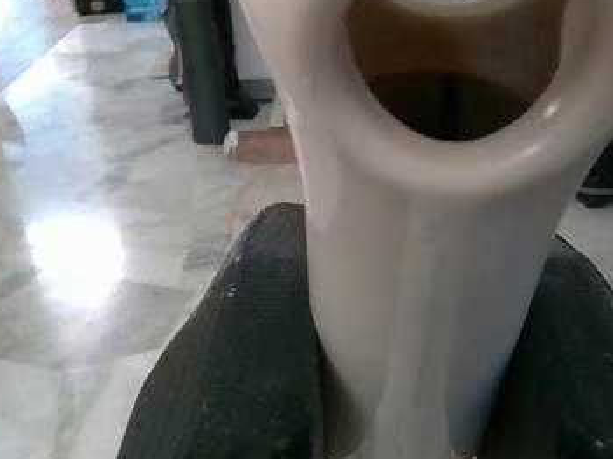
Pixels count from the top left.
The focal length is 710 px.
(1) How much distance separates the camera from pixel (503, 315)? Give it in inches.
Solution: 2.5 in
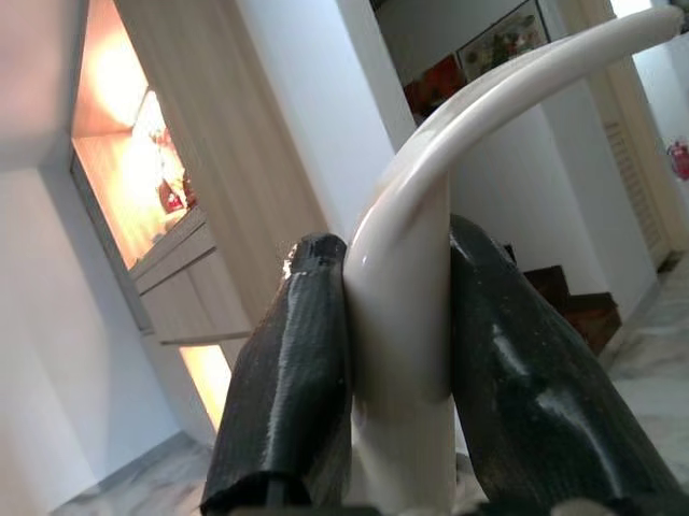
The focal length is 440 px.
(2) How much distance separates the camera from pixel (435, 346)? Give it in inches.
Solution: 2.9 in
